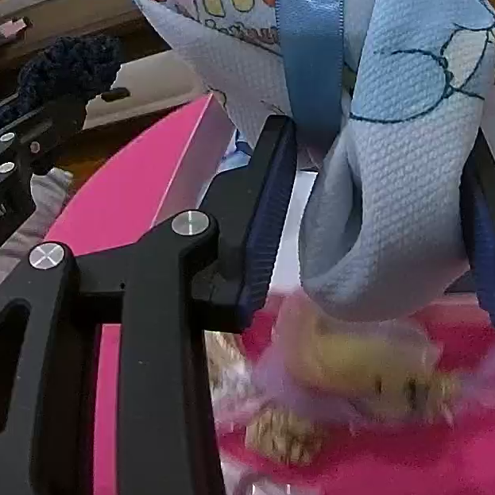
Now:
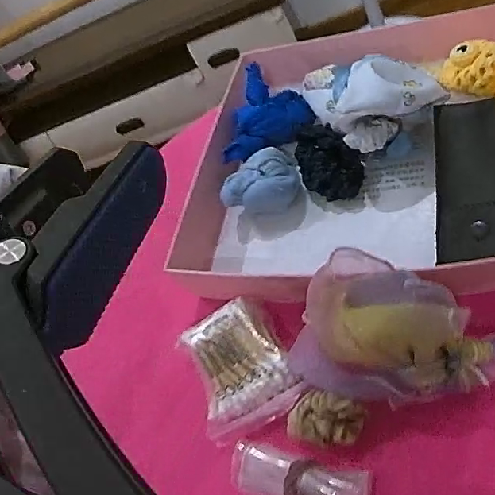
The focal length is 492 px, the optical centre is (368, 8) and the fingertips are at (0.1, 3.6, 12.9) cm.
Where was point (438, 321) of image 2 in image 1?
[408, 356]
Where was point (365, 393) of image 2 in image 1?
[327, 416]
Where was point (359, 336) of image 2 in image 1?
[327, 361]
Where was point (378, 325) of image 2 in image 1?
[347, 353]
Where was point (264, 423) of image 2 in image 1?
[224, 431]
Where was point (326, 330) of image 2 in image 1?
[294, 349]
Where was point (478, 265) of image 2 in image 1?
[455, 305]
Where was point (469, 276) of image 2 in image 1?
[445, 314]
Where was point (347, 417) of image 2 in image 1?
[306, 438]
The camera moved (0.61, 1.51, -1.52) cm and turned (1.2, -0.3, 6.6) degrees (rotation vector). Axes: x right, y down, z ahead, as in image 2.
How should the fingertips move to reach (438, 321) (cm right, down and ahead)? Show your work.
In image 1: (408, 356)
Lens distortion: too large to triangulate
Estimated depth ≈ 19.5 cm
Right of the camera ≈ 3.3 cm
Down from the camera ≈ 14.7 cm
Offset = (right, down, depth) - fingertips = (3.3, 14.7, 19.5) - (0.1, 3.6, 12.9) = (3.2, 11.1, 6.6) cm
Would closing now pinch that exact spot? no
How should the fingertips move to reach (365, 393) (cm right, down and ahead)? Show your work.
In image 1: (327, 416)
Lens distortion: too large to triangulate
Estimated depth ≈ 20.7 cm
Right of the camera ≈ -0.2 cm
Down from the camera ≈ 21.0 cm
Offset = (right, down, depth) - fingertips = (-0.2, 21.0, 20.7) - (0.1, 3.6, 12.9) = (-0.3, 17.4, 7.8) cm
Would closing now pinch that exact spot? no
